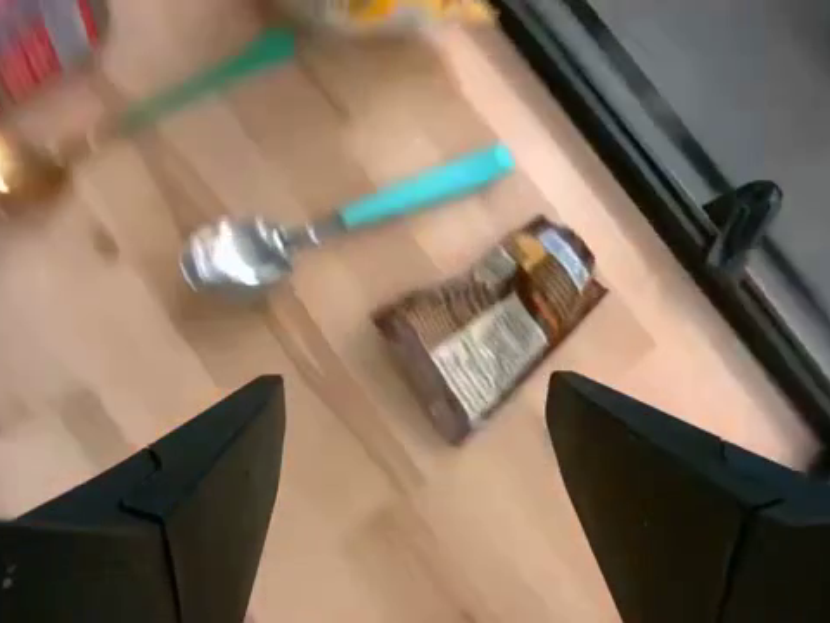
### Left or right: which way must the jaws travel to line up with the brown snack wrapper @ 471,329?
A. left
B. right
B.

### depth of the brown snack wrapper @ 471,329
A. 46.8cm
B. 29.9cm
C. 115.1cm
D. 73.4cm
B.

